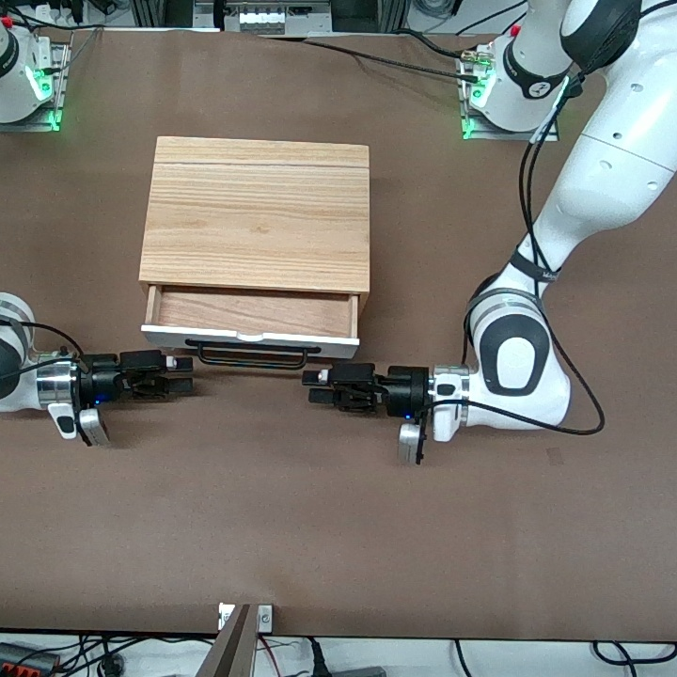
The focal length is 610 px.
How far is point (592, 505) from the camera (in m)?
1.020
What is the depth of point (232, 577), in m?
0.985
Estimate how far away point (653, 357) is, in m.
1.104
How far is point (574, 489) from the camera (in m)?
1.030
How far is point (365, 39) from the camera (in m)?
1.334
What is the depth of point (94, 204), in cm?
121.3
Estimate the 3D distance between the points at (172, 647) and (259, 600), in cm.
15.4
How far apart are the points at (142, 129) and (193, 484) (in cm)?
72.8
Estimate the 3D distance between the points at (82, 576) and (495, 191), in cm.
103.4
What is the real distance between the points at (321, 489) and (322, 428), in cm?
10.4
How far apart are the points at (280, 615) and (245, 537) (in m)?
0.129
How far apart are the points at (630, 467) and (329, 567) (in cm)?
54.1
